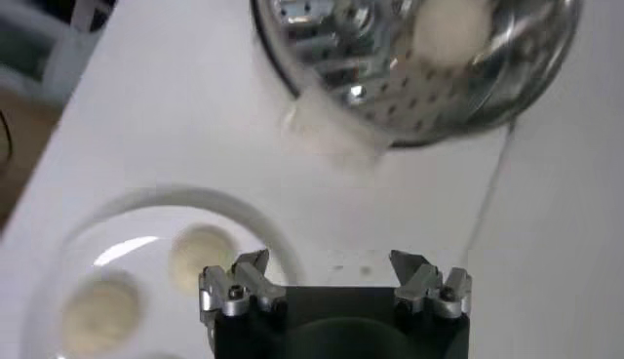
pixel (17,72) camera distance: 800 millimeters
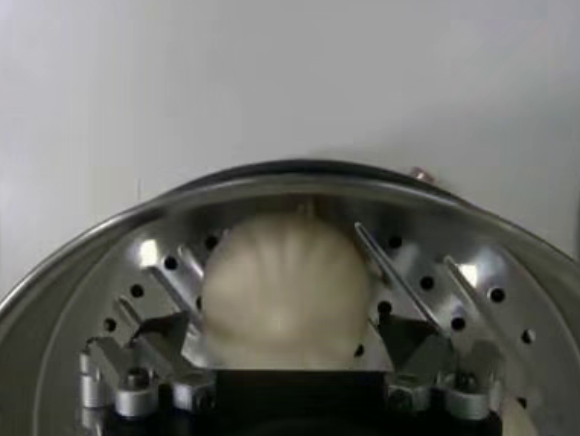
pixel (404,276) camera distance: 241 millimeters
